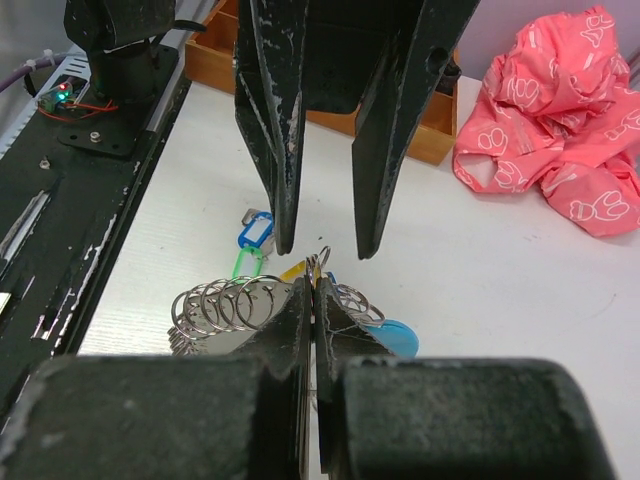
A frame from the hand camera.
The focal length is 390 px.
- my fingertips and the blue tag at <258, 229>, less than 15 centimetres apart?
- no
